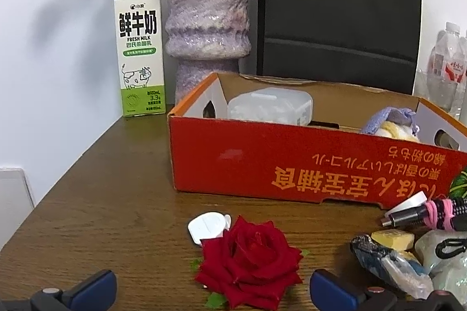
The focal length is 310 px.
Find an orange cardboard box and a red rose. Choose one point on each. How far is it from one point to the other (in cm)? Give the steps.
Orange cardboard box: at (315, 162), depth: about 23.5 cm
Red rose: at (249, 265), depth: about 16.0 cm
Offset in the image plane: about 9.0 cm
Depth offset = 23.5 - 16.0 = 7.5 cm
Total distance = sqrt(offset in the image plane^2 + depth offset^2) = sqrt(9.0^2 + 7.5^2) = 11.7 cm
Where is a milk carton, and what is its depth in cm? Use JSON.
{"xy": [138, 20], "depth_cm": 40.1}
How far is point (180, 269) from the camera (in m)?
0.198
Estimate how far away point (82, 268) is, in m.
0.195
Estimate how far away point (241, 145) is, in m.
0.237
